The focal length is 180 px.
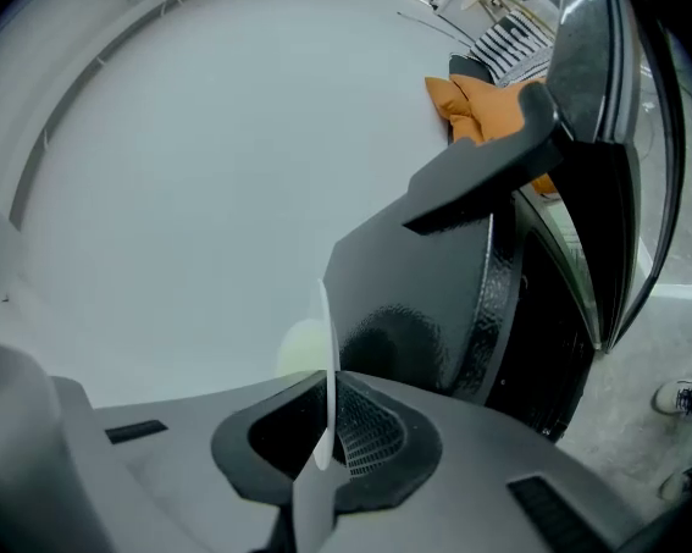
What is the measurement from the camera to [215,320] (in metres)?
0.44

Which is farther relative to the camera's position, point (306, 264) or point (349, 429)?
point (306, 264)

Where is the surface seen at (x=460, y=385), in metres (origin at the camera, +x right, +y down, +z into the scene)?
(0.053, 0.049, 0.070)

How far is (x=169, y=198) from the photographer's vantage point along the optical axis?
386mm

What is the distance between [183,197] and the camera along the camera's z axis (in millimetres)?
402

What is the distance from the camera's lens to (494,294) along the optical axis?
7.4 cm

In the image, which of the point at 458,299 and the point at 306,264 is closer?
the point at 458,299

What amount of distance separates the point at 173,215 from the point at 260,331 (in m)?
0.43

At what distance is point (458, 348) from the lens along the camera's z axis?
2.97 inches

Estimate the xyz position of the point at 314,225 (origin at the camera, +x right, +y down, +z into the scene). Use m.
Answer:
(-0.092, -0.151, 0.526)

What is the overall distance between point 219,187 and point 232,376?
1.840ft

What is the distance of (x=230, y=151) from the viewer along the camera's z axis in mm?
440

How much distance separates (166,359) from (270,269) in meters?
0.44

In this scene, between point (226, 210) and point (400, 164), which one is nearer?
point (226, 210)

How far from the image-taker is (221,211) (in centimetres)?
44.1

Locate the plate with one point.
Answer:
(331, 342)

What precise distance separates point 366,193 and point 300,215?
22.9cm

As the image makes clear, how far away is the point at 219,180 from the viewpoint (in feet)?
1.42
